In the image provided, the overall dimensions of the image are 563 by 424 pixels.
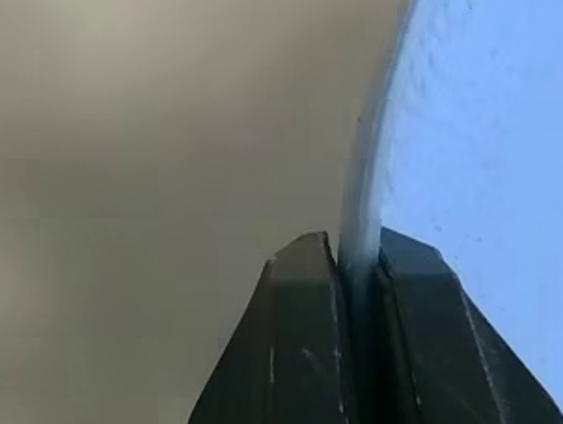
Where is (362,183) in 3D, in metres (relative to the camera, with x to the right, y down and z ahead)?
(0.010, -0.003, 0.088)

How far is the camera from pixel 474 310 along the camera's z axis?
0.07 meters

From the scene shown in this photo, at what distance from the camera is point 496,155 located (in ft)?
0.41

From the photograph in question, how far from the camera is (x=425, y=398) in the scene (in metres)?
0.07

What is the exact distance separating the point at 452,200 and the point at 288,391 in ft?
0.20

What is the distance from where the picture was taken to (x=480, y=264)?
12.0cm

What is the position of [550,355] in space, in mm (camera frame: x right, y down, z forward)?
(46, 24, 126)

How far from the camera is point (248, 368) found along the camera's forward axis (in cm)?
6.9

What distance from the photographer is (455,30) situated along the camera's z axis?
120mm

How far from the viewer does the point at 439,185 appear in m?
0.12

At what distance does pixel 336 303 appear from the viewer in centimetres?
7.5

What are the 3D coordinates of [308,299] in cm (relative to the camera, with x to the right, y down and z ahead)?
(0.3, 0.9, 7.5)

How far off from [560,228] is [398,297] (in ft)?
0.22

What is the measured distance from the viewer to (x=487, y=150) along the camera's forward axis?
0.408ft

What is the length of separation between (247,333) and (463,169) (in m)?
0.06
